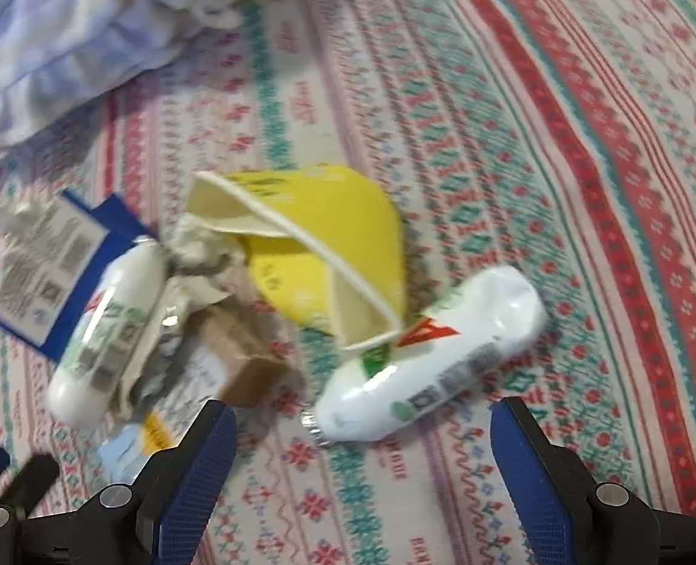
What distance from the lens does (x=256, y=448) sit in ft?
0.685

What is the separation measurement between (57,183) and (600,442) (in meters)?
0.455

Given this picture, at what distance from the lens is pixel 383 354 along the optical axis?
0.572ft

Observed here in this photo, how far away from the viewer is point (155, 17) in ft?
0.774

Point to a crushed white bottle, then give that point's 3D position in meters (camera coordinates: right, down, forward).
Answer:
[424, 359], at (0.032, 0.032, 0.167)

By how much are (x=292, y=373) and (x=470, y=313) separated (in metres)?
0.100

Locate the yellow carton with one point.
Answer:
(327, 245)

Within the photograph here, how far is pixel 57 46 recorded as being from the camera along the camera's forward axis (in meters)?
0.218

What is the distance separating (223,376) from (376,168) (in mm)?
134

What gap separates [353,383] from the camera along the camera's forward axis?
17.4cm

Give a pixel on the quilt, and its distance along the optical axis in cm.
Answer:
(60, 8), 19.7 cm

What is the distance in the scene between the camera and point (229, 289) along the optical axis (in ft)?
0.754

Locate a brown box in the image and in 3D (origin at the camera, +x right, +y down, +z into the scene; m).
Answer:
(242, 359), at (-0.050, 0.036, 0.187)

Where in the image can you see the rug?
(606, 148)

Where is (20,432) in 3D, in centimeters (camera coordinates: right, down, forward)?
(-30.1, 13.8, 26.8)

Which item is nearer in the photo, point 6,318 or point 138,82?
point 6,318

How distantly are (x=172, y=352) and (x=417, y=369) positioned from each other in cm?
12.6

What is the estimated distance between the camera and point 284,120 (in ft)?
0.802

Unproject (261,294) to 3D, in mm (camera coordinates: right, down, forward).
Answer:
(-48, 7, 225)

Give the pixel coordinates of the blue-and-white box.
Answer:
(48, 269)

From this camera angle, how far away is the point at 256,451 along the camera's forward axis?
0.683 feet

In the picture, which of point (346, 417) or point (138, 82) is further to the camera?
point (138, 82)
